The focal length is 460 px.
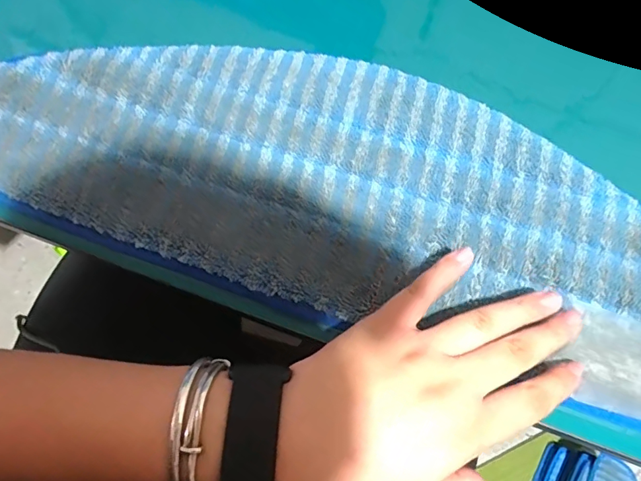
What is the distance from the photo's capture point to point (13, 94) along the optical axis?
11.17 inches

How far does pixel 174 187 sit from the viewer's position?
27.0cm

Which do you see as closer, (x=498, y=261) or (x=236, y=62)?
(x=498, y=261)

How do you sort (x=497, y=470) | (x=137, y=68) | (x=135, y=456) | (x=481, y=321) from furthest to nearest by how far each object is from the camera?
(x=497, y=470)
(x=137, y=68)
(x=481, y=321)
(x=135, y=456)

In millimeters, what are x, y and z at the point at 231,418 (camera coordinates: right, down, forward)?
(-37, 73, 188)

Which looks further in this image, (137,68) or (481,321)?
(137,68)

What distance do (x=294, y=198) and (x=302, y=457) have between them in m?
0.14

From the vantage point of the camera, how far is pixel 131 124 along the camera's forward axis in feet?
0.92

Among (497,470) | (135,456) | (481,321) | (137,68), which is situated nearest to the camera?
(135,456)

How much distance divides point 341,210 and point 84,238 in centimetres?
15.2

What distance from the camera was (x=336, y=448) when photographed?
0.611 feet

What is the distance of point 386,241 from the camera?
264 mm

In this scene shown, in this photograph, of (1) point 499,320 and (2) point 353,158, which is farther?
(2) point 353,158

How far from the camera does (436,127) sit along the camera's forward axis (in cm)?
28.7

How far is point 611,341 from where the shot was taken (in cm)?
24.5

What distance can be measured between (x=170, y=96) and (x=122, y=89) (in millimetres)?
30

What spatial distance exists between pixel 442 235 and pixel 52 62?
10.18 inches

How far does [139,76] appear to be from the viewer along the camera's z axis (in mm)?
293

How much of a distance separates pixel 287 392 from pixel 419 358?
0.06 metres

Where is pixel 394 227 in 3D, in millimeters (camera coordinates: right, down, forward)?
(42, -7, 267)

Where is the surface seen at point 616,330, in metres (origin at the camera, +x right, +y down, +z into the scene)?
(0.159, 0.049, 0.247)

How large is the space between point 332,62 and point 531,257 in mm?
171

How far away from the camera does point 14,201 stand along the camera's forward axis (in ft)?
0.88
